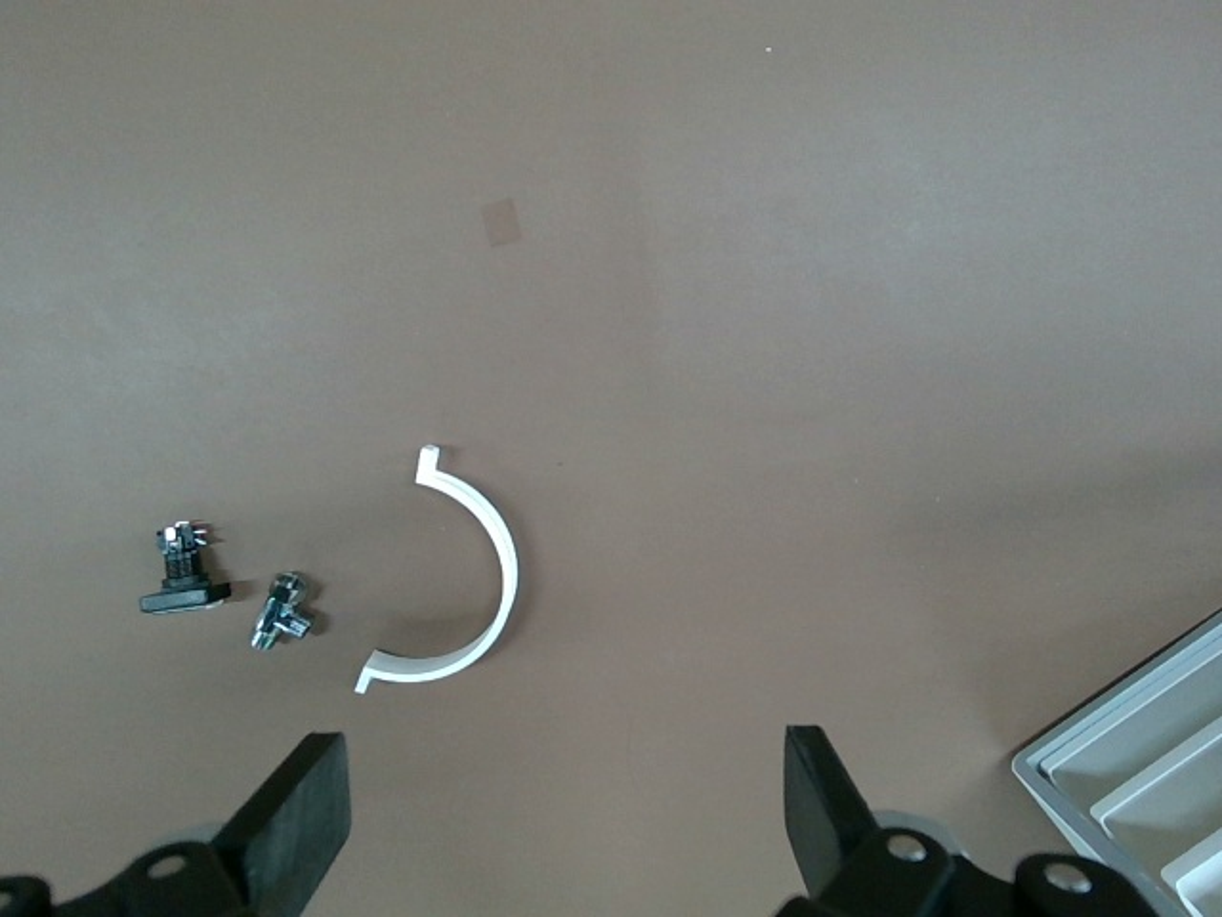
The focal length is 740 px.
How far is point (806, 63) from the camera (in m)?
0.498
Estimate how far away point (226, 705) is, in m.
0.572
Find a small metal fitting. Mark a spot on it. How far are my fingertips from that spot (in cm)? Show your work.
Where the fingertips would meet: pixel (570, 746), depth ≈ 16.4 cm
Small metal fitting: pixel (277, 619), depth ≈ 54.5 cm
Forward = object depth - fingertip depth = 54.5 - 16.4 = 38.1 cm
Right of the fingertips ≈ -24.1 cm
Down from the fingertips ≈ 5.1 cm
Total distance = √(forward² + right² + down²) = √(38.1² + (-24.1)² + 5.1²) = 45.4 cm
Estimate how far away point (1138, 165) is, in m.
0.507
